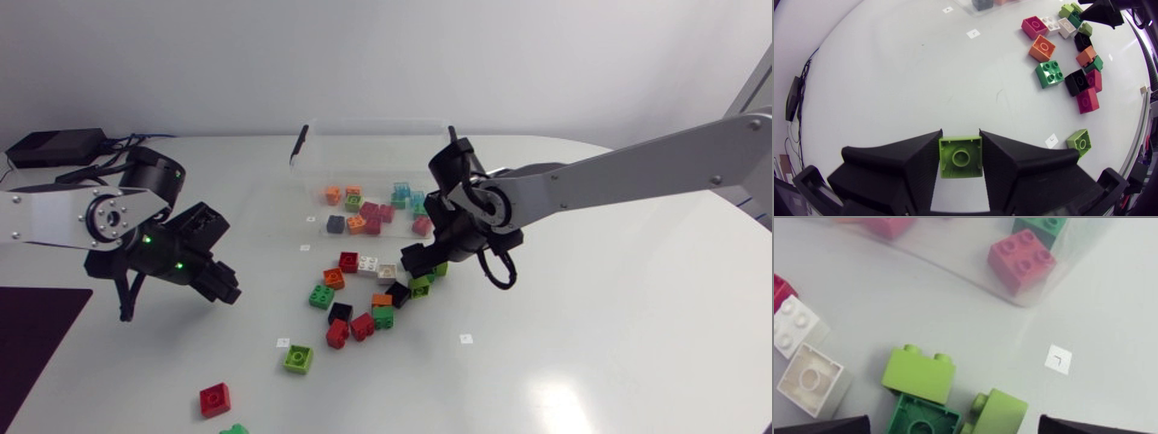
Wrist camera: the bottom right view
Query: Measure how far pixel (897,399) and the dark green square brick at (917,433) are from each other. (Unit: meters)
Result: 0.029 meters.
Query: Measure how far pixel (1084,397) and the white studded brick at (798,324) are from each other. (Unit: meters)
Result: 0.178 meters.
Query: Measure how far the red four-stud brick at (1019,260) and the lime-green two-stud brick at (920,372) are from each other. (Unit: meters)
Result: 0.072 meters.
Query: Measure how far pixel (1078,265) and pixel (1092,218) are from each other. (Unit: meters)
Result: 0.116 meters.
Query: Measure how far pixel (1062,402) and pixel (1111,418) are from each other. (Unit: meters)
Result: 0.037 meters.
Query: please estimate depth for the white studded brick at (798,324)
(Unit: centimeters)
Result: 14.1 centimeters.
